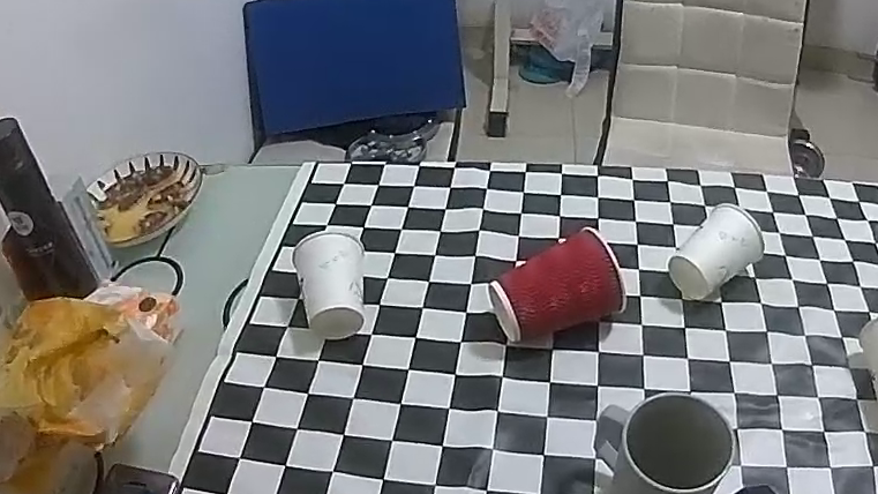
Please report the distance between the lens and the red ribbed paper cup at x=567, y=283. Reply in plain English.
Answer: Around 0.636 m.
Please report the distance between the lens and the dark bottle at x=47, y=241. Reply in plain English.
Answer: Around 0.620 m.
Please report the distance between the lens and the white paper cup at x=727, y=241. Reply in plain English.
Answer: Around 0.669 m.
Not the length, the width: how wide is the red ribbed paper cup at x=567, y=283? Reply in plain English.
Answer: Approximately 0.073 m.
